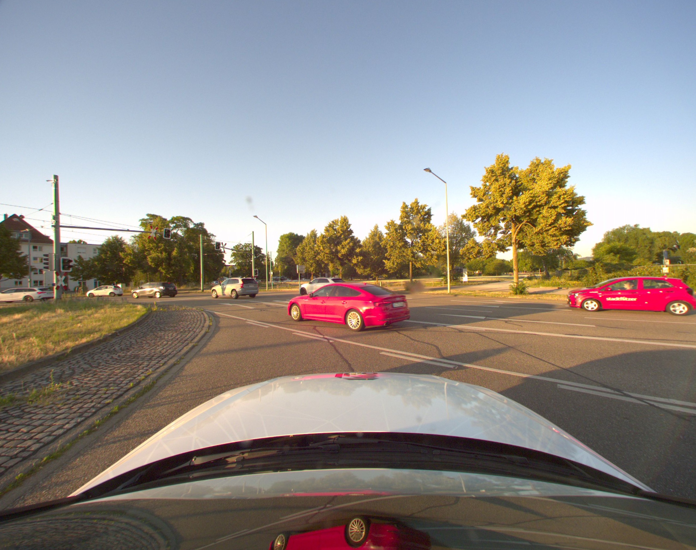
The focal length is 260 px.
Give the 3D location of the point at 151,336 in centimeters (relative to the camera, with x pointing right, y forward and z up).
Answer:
(-515, 667, -159)

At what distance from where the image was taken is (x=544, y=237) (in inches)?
667

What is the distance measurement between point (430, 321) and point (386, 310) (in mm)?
2845

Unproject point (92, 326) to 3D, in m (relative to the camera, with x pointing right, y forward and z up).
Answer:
(-7.45, 7.45, -1.51)

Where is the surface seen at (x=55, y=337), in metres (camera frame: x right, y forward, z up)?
(-6.93, 6.08, -1.47)

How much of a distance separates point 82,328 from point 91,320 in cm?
173

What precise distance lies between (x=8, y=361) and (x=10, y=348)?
4.54 feet

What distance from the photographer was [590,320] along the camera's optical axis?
873 centimetres

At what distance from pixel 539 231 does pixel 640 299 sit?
692 cm

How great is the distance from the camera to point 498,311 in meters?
11.2

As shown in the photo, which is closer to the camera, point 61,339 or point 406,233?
point 61,339

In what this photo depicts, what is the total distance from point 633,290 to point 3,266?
61.3 metres

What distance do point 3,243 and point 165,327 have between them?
48248 mm

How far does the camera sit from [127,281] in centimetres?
4704

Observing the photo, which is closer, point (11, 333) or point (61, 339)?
point (61, 339)

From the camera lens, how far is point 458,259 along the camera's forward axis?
32371mm

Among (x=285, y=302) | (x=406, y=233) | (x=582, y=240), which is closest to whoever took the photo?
(x=285, y=302)

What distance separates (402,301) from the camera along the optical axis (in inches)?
276

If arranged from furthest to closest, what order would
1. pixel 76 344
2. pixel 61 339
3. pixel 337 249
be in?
pixel 337 249 > pixel 61 339 > pixel 76 344

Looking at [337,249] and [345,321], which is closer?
[345,321]

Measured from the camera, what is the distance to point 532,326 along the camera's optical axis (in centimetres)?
781

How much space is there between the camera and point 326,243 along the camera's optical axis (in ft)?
106

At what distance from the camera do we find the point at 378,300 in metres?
6.99
